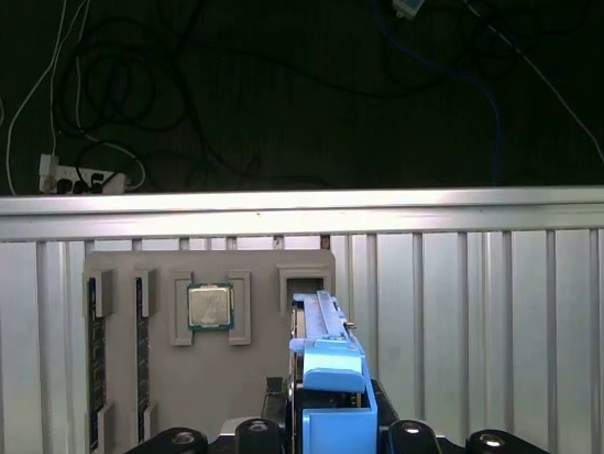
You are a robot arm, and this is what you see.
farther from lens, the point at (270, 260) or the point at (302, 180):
The point at (302, 180).
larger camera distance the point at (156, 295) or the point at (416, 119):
The point at (416, 119).
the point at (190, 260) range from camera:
14.1 in.
